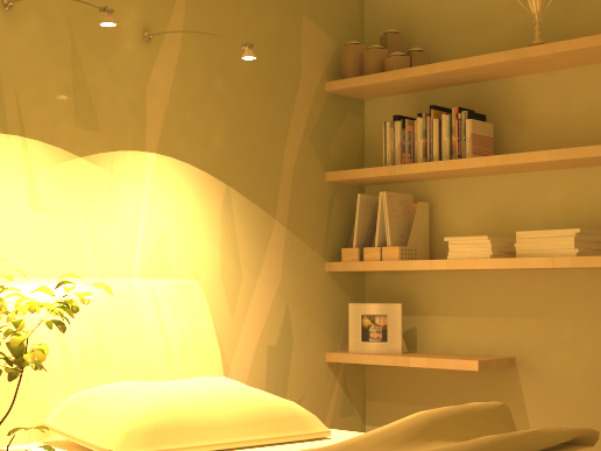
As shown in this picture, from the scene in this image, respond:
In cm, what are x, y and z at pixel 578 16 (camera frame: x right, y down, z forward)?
(109, -82, 425)

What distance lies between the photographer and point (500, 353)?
4.39 meters

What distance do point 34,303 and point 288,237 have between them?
1.67 m

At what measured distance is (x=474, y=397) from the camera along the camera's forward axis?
4.45m

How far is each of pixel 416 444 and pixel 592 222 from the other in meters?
1.71

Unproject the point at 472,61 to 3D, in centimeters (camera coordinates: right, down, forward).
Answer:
(67, -65, 420)

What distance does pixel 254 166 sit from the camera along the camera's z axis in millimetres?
4266

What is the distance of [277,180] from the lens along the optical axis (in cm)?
438

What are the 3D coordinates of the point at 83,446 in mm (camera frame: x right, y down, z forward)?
(-649, 662, 3023)

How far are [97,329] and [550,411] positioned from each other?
1921mm

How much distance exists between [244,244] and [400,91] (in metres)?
1.07

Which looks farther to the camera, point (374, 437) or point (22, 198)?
point (22, 198)

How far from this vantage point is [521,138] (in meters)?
4.38

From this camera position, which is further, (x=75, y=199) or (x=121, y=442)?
(x=75, y=199)

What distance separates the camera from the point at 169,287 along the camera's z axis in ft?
12.3

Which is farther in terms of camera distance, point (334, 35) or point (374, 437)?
point (334, 35)

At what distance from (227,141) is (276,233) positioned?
468mm

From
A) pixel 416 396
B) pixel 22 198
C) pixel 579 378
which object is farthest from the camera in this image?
pixel 416 396

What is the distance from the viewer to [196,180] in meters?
4.00

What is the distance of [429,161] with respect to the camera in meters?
4.39

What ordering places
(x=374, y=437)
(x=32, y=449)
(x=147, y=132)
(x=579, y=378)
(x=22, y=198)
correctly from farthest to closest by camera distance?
(x=579, y=378) > (x=147, y=132) > (x=22, y=198) > (x=32, y=449) > (x=374, y=437)

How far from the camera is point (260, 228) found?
168 inches

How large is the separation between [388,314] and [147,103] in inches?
57.0
